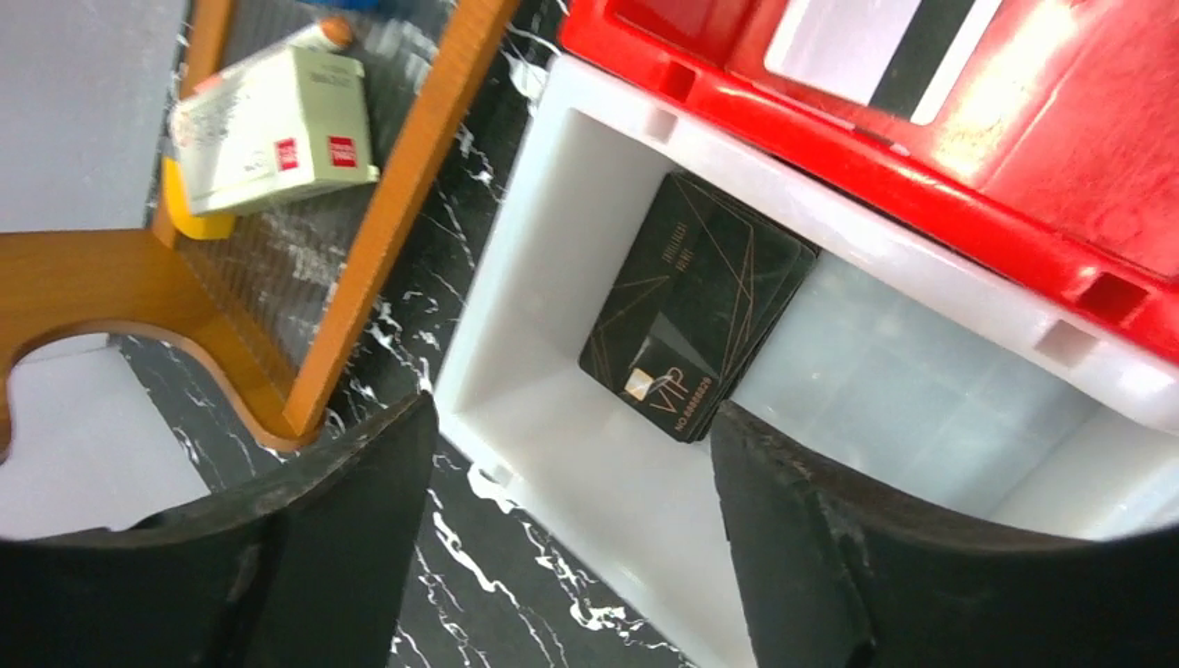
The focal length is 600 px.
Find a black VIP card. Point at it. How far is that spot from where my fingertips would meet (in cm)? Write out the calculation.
Where the fingertips would meet: at (569, 411), depth ~ 14.9 cm
Black VIP card: at (700, 323), depth ~ 21.6 cm
Forward = object depth - fingertip depth = 21.6 - 14.9 = 6.7 cm
Right of the fingertips ~ 4.6 cm
Down from the fingertips ~ -2.4 cm
Distance = sqrt(forward**2 + right**2 + down**2) = sqrt(6.7**2 + 4.6**2 + (-2.4)**2) = 8.5 cm
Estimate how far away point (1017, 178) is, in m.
0.162
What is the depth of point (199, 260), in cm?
38.4
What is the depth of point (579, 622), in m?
0.287
